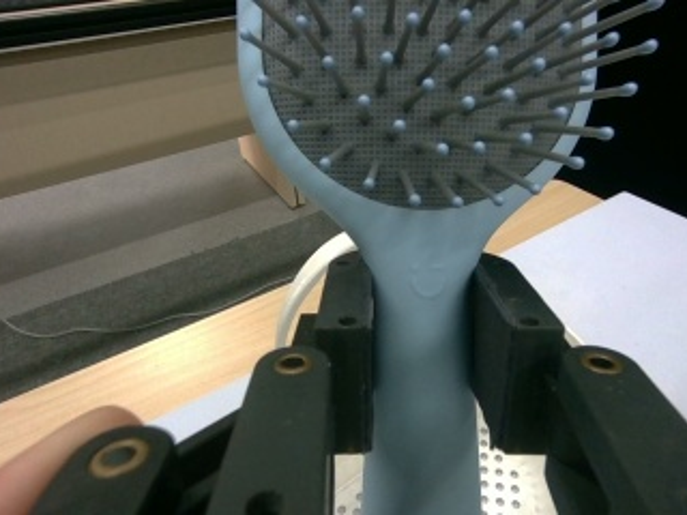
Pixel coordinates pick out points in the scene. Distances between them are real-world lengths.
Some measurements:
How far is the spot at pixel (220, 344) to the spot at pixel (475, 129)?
About 14.0 inches

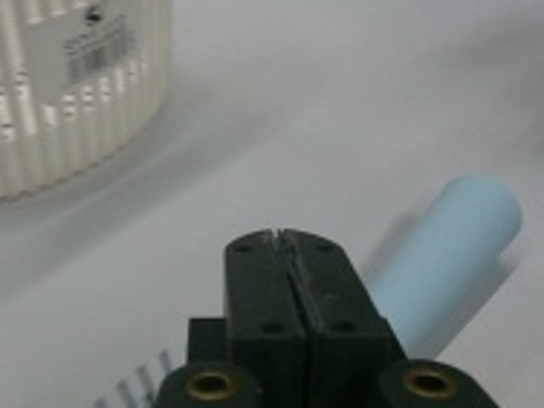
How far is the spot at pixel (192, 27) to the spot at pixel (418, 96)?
About 5.1 inches

